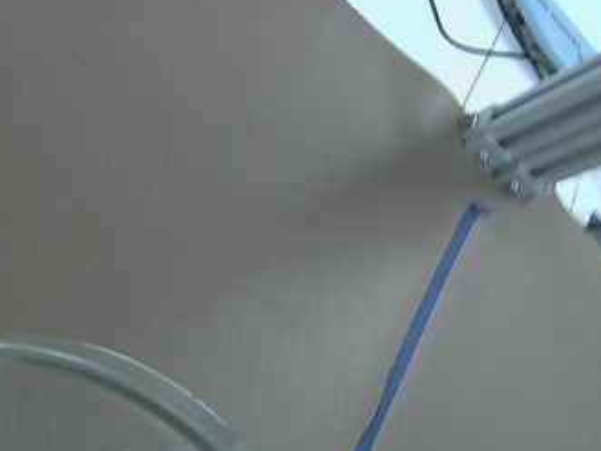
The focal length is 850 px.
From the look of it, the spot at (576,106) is 53.8cm from the camera.
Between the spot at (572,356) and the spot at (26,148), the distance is 39.5cm.
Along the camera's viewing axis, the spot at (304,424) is 48.0cm out.
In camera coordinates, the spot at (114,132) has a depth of 46.6cm.
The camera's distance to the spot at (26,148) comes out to 43.7cm.
